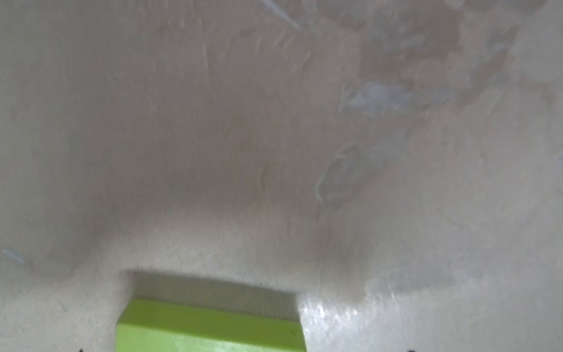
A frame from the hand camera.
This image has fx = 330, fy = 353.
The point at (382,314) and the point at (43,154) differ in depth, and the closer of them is the point at (43,154).
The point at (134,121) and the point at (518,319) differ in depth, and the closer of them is the point at (134,121).
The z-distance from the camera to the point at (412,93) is 106 millimeters.
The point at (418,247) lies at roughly 116 millimeters from the camera.
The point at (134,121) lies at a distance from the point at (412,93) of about 85 millimeters.
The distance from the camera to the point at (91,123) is 98 millimeters.
